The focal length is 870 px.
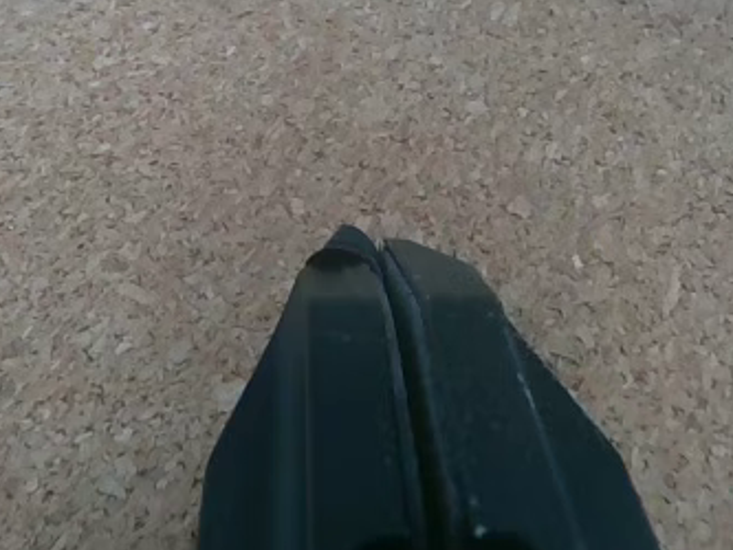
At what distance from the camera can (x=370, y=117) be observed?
0.13 meters

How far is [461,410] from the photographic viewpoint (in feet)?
0.23

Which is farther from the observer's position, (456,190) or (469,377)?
(456,190)

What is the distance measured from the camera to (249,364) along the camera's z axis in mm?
104

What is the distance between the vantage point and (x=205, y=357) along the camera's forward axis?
0.10 metres

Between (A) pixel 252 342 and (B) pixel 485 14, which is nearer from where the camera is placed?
(A) pixel 252 342

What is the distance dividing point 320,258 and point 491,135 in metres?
0.05

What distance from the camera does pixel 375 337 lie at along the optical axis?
0.08 meters

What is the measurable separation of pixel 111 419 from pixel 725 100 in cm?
10.4

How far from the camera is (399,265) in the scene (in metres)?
0.09

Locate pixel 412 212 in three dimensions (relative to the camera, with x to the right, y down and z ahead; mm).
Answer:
(6, -9, 121)

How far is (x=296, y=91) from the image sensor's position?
136mm

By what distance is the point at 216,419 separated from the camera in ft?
0.33

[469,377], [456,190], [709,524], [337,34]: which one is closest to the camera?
[469,377]

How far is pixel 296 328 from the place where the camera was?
0.265ft

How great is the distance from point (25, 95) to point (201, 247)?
45mm

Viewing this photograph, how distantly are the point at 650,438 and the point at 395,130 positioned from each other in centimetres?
5.7

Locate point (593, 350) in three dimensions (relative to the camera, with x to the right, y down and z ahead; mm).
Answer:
(27, 9, 107)

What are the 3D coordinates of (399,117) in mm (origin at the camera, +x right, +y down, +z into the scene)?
(5, -24, 133)

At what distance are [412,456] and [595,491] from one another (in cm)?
1.4

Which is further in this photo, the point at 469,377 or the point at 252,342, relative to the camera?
the point at 252,342

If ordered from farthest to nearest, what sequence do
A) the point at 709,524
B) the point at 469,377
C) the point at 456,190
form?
the point at 456,190
the point at 709,524
the point at 469,377

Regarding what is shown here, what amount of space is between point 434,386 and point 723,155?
7.9 centimetres
